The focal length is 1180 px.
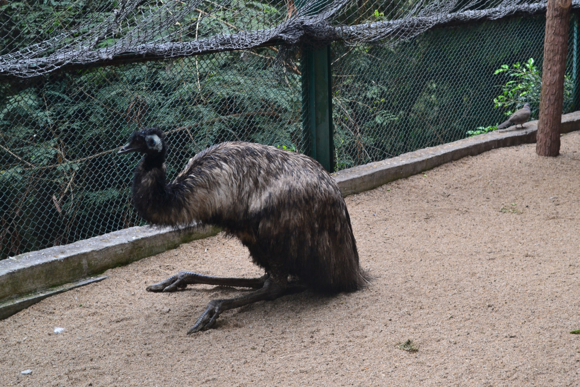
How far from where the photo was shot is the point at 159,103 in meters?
10.3

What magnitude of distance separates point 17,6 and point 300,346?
5.05 metres

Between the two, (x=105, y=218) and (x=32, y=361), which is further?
(x=105, y=218)

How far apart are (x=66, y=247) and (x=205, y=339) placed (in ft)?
6.92

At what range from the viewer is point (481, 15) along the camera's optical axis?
1430 cm

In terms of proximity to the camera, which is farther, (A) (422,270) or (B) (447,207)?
(B) (447,207)

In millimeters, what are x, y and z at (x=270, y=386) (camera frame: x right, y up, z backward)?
(-94, -936, -5738)

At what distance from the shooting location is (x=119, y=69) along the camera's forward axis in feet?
31.9

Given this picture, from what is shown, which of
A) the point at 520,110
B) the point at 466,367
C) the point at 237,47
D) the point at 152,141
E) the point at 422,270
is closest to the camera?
the point at 466,367

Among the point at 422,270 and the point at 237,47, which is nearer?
the point at 422,270

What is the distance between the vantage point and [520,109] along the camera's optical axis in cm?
1571

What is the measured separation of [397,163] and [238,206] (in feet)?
19.6

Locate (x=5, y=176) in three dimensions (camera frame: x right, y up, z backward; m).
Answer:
(-2.18, 0.13, -9.04)

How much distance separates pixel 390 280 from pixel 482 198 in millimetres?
3702

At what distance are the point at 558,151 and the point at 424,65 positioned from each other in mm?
1928

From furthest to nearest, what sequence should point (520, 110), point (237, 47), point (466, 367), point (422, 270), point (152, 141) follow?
point (520, 110) → point (237, 47) → point (422, 270) → point (152, 141) → point (466, 367)

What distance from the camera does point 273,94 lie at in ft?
37.2

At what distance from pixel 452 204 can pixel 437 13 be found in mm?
3011

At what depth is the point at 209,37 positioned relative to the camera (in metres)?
9.85

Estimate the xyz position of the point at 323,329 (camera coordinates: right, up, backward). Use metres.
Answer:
(0.20, -0.79, -6.86)

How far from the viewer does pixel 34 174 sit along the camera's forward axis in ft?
31.1

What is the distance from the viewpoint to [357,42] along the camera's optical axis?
11945 millimetres

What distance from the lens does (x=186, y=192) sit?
6.87 meters
